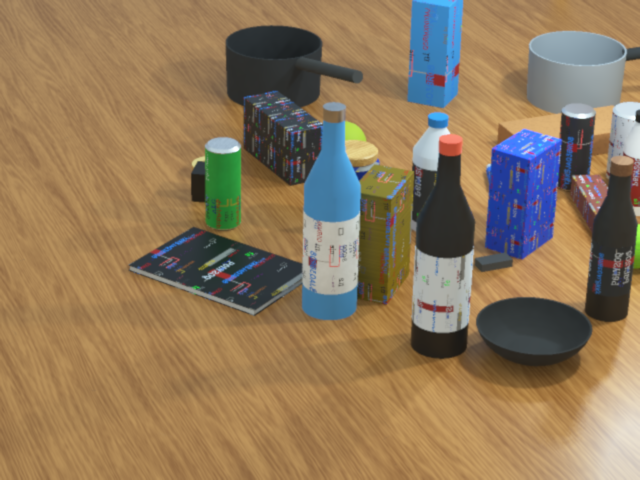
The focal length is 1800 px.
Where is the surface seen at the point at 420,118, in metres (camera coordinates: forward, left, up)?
(3.102, -0.173, 0.209)

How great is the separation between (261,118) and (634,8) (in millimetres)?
1071

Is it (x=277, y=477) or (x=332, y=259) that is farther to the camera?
(x=332, y=259)

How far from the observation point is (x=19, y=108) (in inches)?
122.25

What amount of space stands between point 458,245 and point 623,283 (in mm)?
283

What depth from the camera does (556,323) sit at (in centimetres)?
243.8

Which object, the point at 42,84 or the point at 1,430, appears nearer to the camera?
the point at 1,430

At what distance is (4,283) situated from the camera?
254.4 centimetres

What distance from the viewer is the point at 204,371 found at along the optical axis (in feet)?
7.685

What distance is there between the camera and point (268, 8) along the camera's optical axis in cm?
358.2

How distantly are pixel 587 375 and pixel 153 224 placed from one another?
2.400 ft

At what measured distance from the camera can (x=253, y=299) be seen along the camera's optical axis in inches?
98.33

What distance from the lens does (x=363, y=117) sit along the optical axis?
3101 millimetres

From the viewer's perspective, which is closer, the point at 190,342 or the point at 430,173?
the point at 190,342

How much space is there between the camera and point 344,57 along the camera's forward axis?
131.96 inches

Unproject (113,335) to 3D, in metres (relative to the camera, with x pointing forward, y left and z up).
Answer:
(2.420, 0.278, -0.128)

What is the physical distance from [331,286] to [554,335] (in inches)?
12.14
